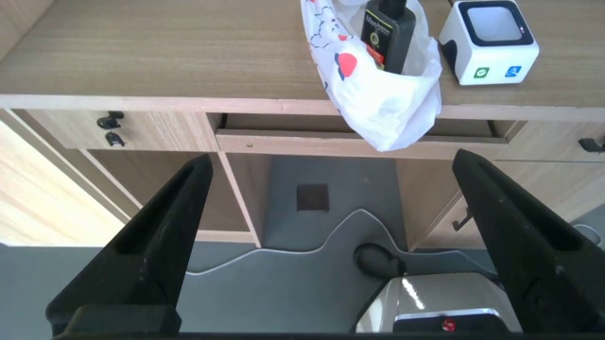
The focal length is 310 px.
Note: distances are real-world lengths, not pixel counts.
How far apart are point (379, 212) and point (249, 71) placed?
2.491 ft

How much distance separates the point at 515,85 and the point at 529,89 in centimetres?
1.9

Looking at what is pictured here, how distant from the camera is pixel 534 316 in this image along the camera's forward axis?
88 millimetres

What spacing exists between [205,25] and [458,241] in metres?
0.844

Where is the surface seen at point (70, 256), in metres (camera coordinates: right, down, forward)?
(-0.753, 0.263, 1.024)

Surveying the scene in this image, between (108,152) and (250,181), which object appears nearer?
(108,152)

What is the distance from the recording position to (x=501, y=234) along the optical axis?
101 mm

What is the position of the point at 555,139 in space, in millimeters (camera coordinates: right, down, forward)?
(410, -60, 501)

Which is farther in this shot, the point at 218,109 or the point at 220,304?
the point at 220,304

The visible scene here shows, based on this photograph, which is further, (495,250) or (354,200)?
(354,200)

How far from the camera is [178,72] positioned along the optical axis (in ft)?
1.522

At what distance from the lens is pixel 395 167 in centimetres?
117.6

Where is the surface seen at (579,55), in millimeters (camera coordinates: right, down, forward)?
(434, -189, 485)

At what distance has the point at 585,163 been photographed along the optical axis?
0.552 m

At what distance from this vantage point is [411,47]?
1.450 ft

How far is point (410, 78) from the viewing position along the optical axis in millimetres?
325

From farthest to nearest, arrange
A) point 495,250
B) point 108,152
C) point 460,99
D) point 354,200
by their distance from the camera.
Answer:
point 354,200 > point 108,152 > point 460,99 > point 495,250

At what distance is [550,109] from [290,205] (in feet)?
2.609

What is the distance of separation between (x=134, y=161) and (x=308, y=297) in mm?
609

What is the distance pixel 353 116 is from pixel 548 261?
0.964 feet

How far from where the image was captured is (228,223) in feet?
3.091

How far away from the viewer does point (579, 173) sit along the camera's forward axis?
0.578 meters

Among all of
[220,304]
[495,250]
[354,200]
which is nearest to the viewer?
[495,250]
